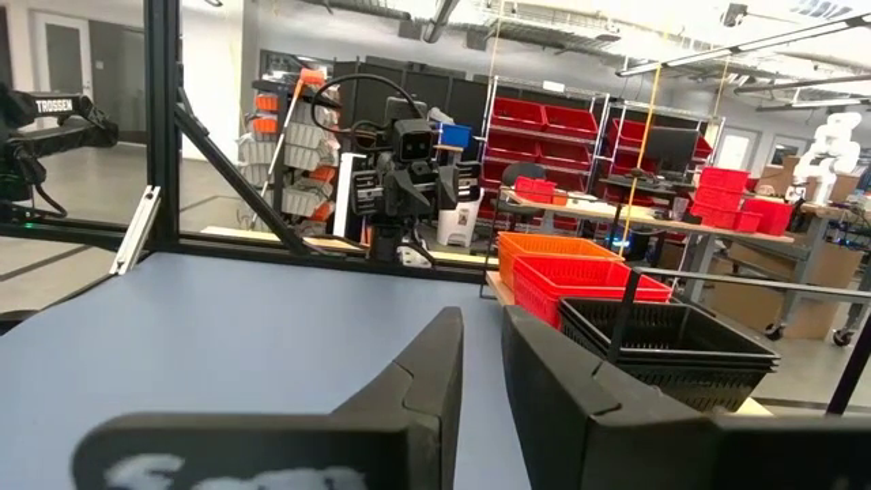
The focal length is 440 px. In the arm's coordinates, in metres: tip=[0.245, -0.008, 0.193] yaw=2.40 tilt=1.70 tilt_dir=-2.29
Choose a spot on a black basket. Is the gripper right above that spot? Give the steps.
Black basket: at (687, 354)
Spot straight below the gripper: below the image
Gap right in the image ~ 0.198 m
Gap up in the image ~ 0.211 m
Image right, in the arm's axes = (cos(yaw), sin(yaw)) = (cos(2.40), sin(2.40)) = (-0.737, 0.675)
Image up, in the arm's axes = (-sin(yaw), cos(yaw)) = (-0.675, -0.737)
Move = gap right * image right + gap up * image up = 0.198 * (-0.737, 0.675) + 0.211 * (-0.675, -0.737) = (-0.288, -0.022) m
New position = tip + move = (0.245, -0.008) + (-0.288, -0.022) = (-0.043, -0.030) m
Distance to move = sqrt((-0.288)**2 + (-0.022)**2) = 0.289 m
Lined up (within 0.02 m)? 0.289 >= 0.02, so no
